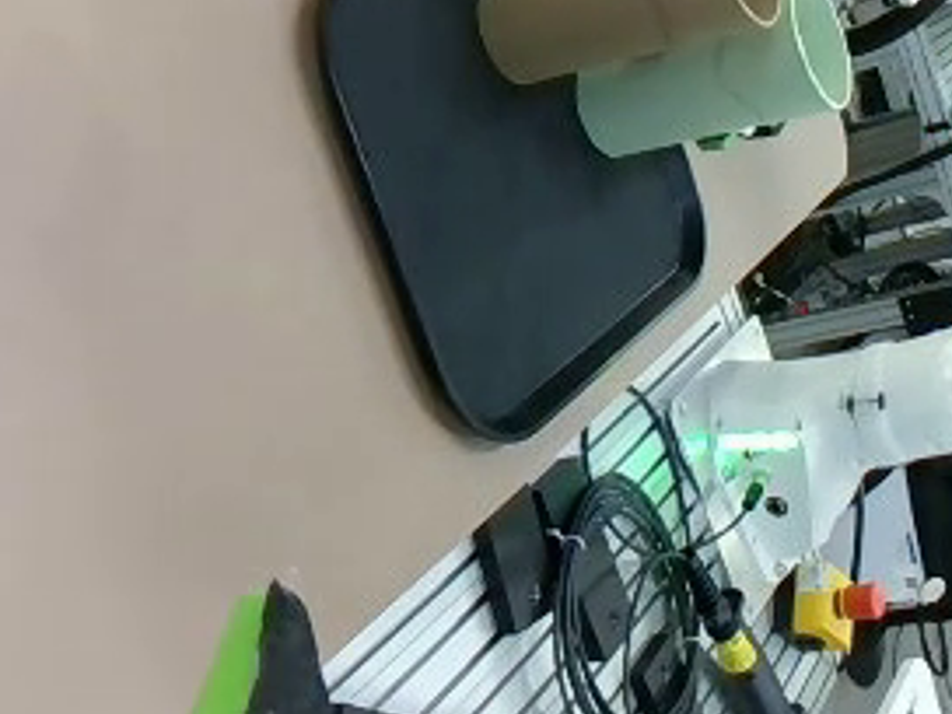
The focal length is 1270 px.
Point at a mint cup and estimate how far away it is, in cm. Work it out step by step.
Position in the image: (712, 89)
Edges: (597, 146), (840, 30)
Size in pixels = sqrt((840 - 597)**2 + (146 - 30)**2) = 269 px
Physical size ~ 17.3 cm
Distance = focal length * physical size / size in pixels = 1270 * 17.3 / 269 = 81.7 cm
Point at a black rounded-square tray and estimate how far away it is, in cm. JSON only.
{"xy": [533, 253], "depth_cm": 72.0}
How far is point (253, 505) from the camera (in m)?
0.504
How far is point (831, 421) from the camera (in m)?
1.117
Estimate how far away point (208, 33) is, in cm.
54.2
